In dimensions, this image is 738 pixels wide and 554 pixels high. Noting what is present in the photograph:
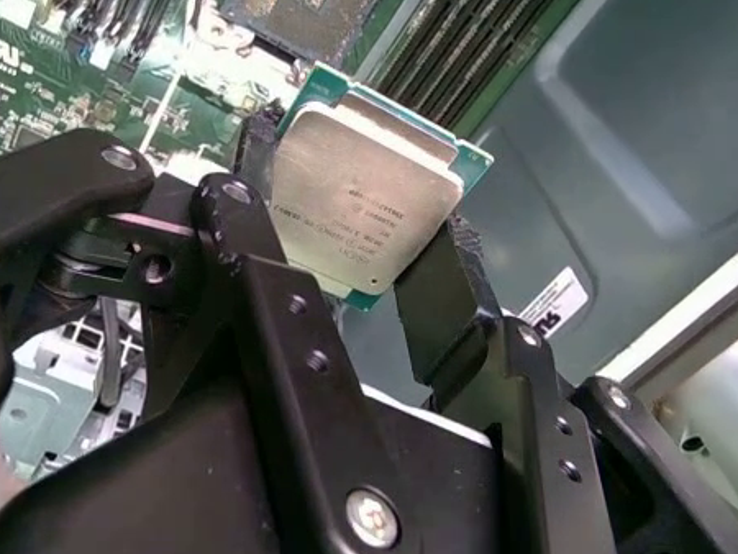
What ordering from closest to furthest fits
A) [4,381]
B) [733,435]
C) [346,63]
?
1. [4,381]
2. [346,63]
3. [733,435]

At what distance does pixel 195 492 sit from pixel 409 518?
0.02m

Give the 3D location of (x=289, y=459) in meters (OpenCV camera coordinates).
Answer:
(-0.008, 0.019, 0.067)

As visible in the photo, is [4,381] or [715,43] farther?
[715,43]

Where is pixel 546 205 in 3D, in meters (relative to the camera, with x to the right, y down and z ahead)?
(0.059, -0.024, 0.221)

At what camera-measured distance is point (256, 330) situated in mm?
81

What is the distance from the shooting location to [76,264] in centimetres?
9.8

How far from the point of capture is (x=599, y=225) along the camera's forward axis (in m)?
0.20

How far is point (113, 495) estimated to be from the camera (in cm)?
5.9

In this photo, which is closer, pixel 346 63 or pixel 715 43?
pixel 715 43

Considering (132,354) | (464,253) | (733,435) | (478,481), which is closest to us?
(478,481)

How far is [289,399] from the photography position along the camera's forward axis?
72 mm

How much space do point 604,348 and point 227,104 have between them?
6.86 inches

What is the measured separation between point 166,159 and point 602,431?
220 mm

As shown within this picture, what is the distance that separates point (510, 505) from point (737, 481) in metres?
0.35

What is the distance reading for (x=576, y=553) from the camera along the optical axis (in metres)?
0.08

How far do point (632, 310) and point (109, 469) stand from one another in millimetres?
143

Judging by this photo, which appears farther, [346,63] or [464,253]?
[346,63]

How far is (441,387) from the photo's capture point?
132mm

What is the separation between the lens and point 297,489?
6.4cm

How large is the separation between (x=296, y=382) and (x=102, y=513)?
0.082ft

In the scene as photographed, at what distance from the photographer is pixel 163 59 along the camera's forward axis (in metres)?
0.25

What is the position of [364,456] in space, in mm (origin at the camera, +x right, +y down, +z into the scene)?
(-1, 19, 71)
